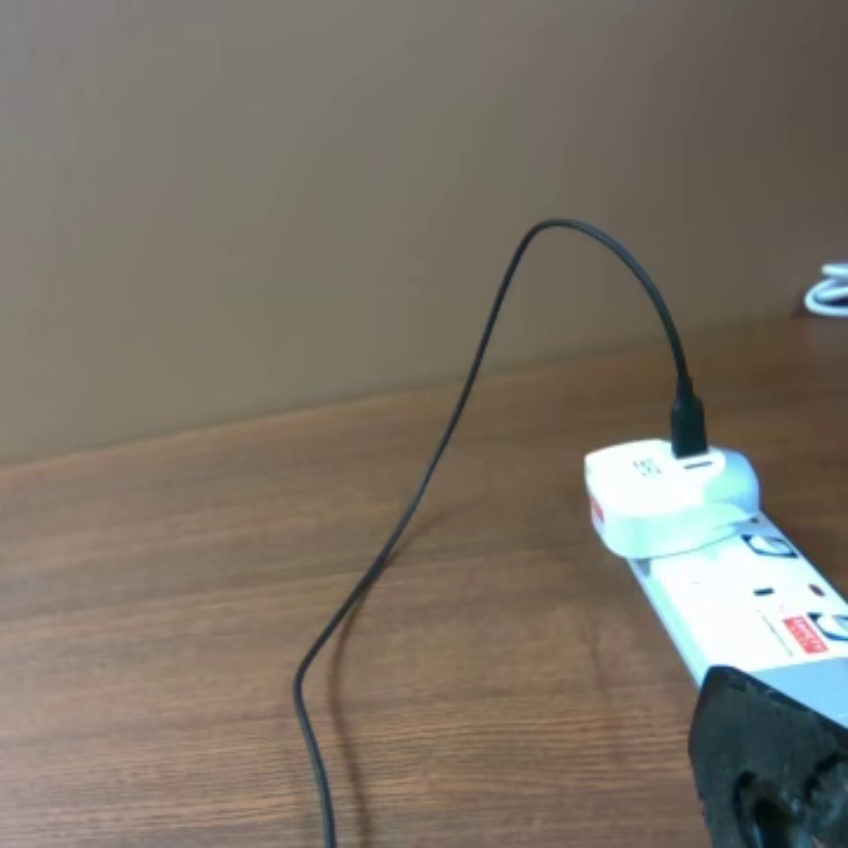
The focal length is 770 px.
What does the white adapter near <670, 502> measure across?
70 mm.
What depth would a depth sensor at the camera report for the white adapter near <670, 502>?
331 mm.
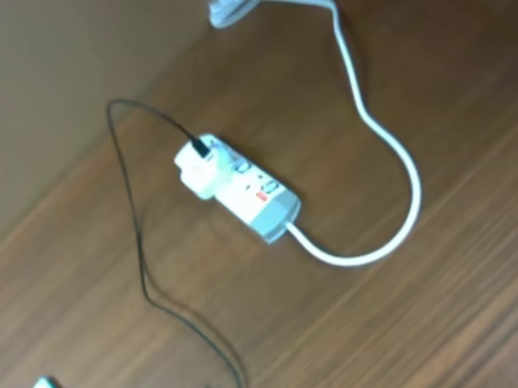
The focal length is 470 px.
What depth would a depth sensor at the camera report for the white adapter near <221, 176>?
591 mm.
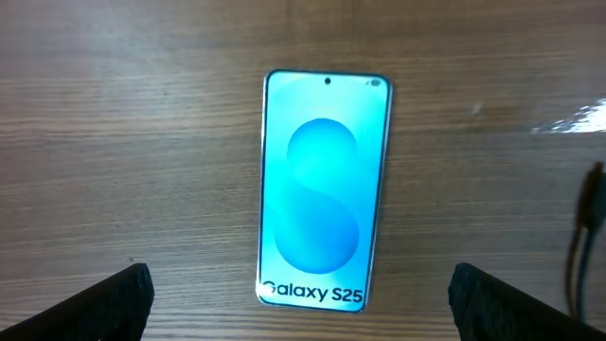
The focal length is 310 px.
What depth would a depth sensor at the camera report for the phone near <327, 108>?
172 mm.
